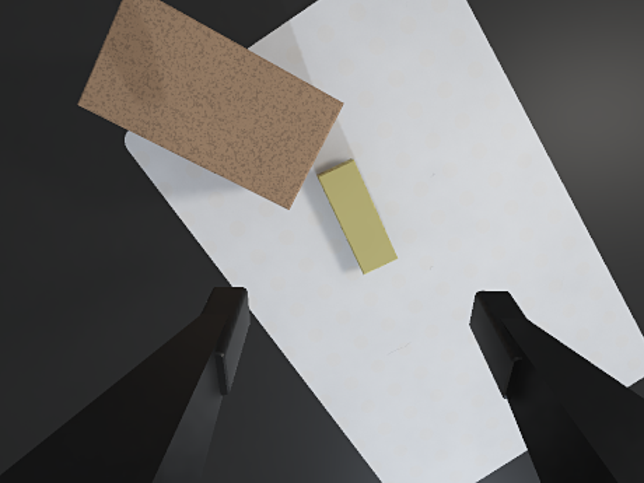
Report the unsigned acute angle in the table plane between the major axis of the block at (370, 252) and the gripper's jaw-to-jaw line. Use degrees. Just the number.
64
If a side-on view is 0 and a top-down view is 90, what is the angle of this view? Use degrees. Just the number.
75
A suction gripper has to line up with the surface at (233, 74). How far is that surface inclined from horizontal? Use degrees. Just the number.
0
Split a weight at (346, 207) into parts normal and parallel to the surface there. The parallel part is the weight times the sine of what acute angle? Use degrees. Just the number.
0
